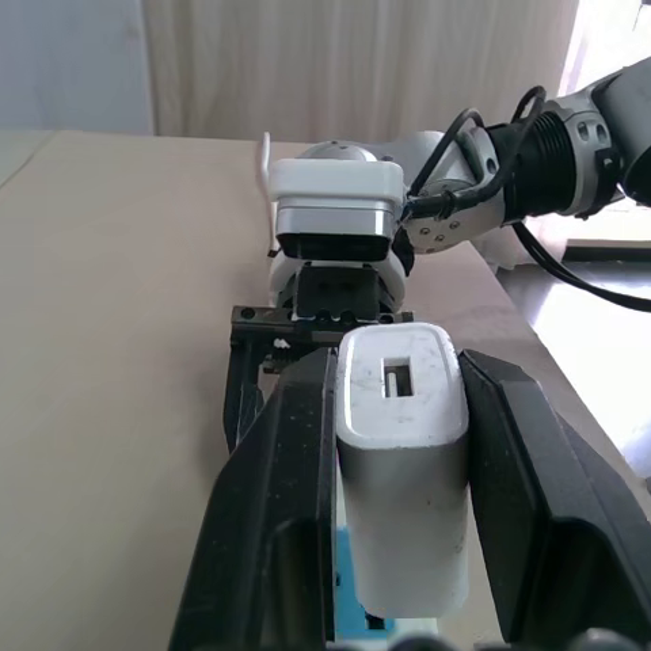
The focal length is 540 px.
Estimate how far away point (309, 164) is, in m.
0.178
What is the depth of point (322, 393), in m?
0.082
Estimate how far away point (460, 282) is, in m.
0.381
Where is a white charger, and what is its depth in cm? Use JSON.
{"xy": [403, 475], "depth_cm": 8.4}
